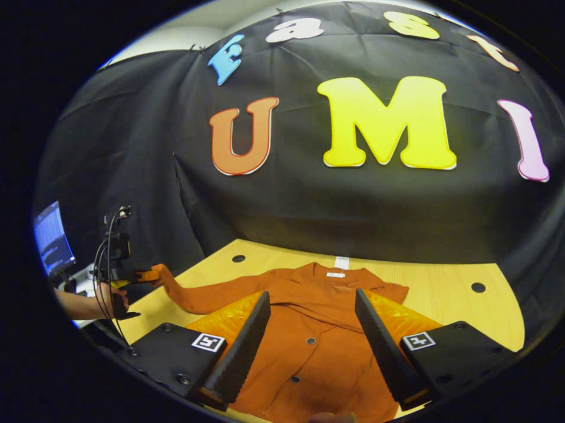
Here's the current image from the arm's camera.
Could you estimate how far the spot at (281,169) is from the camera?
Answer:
58.6 centimetres
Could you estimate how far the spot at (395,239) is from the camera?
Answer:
49.9 centimetres
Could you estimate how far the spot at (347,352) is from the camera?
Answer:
26.4 centimetres
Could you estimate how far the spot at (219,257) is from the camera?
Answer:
75.6 centimetres
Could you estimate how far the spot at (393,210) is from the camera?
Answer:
45.4 centimetres
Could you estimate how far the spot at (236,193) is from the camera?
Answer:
71.0 centimetres
